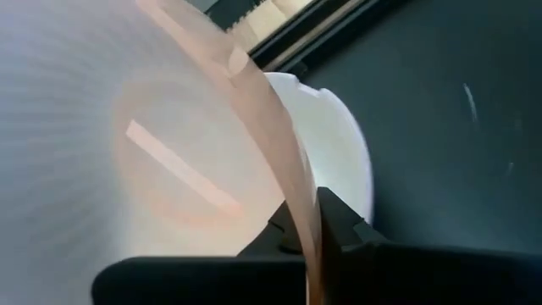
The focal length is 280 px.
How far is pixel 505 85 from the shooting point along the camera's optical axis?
196 mm

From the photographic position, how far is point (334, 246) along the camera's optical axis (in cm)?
6.7

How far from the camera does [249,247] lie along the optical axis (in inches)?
2.45

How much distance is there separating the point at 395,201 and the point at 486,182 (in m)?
0.056

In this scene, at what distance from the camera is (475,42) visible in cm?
22.0

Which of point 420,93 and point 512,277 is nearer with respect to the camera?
point 512,277

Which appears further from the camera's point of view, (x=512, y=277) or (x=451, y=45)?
(x=451, y=45)

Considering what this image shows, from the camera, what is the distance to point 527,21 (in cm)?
20.7

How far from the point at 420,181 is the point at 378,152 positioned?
3.8cm

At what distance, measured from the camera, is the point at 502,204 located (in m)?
0.168

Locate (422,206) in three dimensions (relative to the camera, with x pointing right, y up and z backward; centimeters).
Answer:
(10.4, -3.6, -18.9)

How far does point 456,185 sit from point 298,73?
18.6 centimetres

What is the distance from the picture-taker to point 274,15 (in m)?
0.365

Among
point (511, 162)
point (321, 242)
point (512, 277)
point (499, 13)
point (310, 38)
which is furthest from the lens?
point (310, 38)

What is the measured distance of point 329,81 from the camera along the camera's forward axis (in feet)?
0.908

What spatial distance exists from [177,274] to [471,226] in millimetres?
194

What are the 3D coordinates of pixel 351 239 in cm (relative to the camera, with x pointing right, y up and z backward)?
(1.9, -2.0, -6.6)

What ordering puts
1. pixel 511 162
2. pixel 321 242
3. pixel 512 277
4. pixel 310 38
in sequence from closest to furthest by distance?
pixel 512 277 < pixel 321 242 < pixel 511 162 < pixel 310 38

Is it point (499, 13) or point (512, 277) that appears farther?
point (499, 13)

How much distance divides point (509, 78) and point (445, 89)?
3.9 centimetres

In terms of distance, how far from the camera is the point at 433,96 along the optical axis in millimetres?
219

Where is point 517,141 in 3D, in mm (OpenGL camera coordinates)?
(160, 8, -178)

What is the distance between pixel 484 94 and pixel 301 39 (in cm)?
18.7
